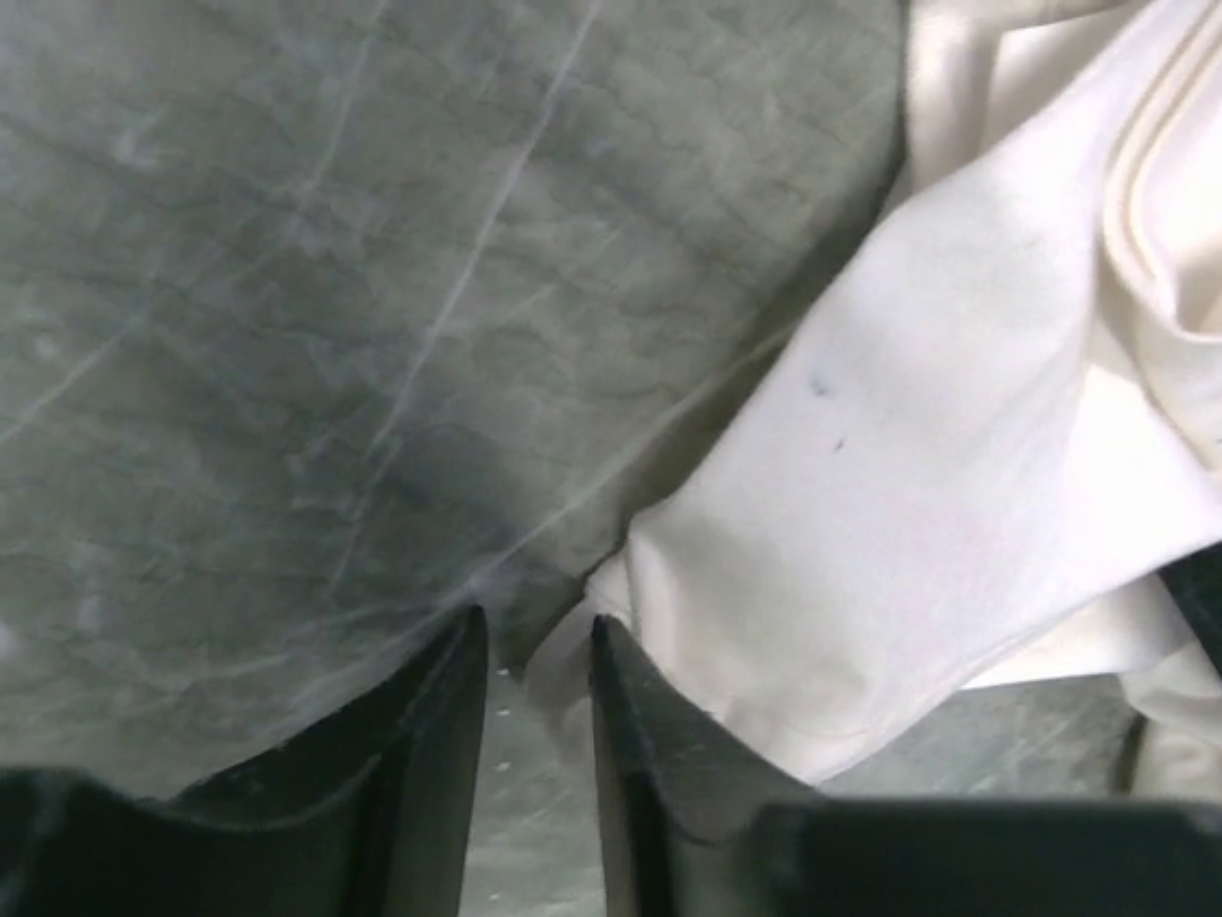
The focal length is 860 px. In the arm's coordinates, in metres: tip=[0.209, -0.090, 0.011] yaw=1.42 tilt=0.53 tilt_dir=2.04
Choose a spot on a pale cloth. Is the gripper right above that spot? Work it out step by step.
Pale cloth: at (1011, 415)
Going straight down, the gripper lands at: (520, 610)
Gap right in the picture ≈ 0.081 m
Gap up in the picture ≈ 0.035 m
Picture right, in the arm's axes = (cos(yaw), sin(yaw)) = (cos(1.42), sin(1.42)) = (0.150, 0.989)
Picture up, in the arm's axes = (-sin(yaw), cos(yaw)) = (-0.989, 0.150)
Move = gap right × picture right + gap up × picture up = 0.081 × (0.150, 0.989) + 0.035 × (-0.989, 0.150) = (-0.022, 0.085) m
Goal = tip + move = (0.209, -0.090) + (-0.022, 0.085) = (0.187, -0.005) m
Length of the move = √((-0.022)² + 0.085²) = 0.088 m
Lined up (within 0.02 m)? 0.088 ≥ 0.02, so no
